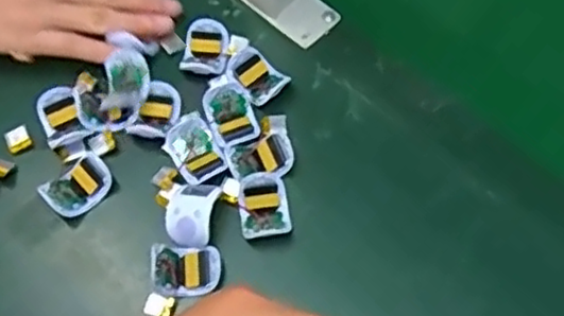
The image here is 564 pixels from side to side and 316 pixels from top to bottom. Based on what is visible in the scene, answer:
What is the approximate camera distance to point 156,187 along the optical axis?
18.61 inches

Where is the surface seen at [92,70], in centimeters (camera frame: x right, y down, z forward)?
(-13.3, -6.2, 50.9)

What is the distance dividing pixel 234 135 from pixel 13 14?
170 mm

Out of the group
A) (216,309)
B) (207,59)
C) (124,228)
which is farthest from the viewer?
(207,59)

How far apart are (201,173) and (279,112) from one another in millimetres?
71

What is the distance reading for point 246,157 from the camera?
47.5 centimetres

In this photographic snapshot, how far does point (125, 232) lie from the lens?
0.458 meters

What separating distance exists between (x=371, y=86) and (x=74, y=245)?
0.736ft

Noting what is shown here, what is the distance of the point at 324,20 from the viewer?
52.5 centimetres

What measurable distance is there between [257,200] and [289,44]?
0.409 feet

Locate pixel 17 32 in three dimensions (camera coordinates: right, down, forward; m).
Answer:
(-0.180, -0.086, 0.494)

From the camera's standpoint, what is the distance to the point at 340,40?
1.701ft

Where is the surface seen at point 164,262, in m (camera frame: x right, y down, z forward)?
(-0.071, 0.063, 0.438)

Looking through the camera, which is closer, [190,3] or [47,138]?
[47,138]

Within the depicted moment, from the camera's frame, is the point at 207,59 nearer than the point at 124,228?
No

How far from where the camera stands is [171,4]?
52.3 centimetres

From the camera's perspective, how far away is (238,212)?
1.526 ft

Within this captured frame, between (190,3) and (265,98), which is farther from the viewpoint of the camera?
(190,3)

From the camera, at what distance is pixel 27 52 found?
1.663 ft

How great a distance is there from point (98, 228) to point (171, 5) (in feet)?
0.561

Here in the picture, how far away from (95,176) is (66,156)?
0.083 ft

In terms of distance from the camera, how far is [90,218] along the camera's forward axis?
0.466 meters

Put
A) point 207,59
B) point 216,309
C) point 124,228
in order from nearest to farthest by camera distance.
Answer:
1. point 216,309
2. point 124,228
3. point 207,59
